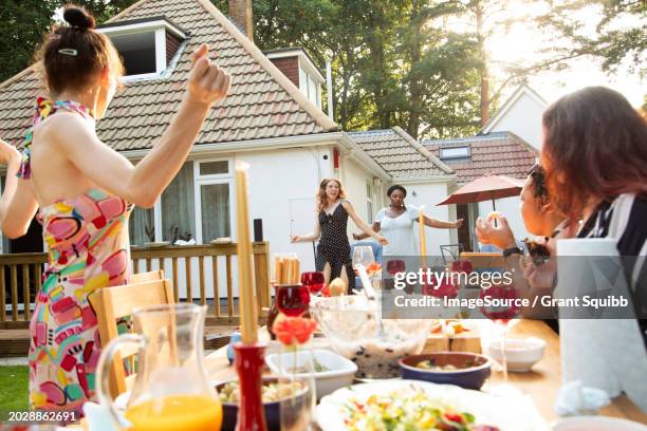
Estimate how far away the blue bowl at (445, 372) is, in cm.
122.3
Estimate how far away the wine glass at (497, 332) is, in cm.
149.3
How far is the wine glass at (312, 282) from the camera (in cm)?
224.8
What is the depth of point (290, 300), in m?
1.623
